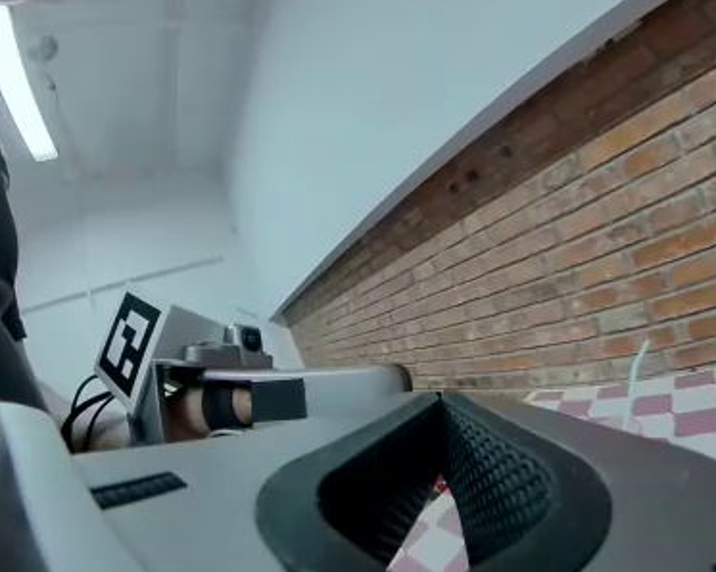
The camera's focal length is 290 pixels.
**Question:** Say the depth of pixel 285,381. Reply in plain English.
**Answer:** It's roughly 5.6 inches from the lens.

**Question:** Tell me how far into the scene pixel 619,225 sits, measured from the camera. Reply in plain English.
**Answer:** Looks like 16.1 inches.

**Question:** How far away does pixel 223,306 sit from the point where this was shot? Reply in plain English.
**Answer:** Close to 108.8 inches.

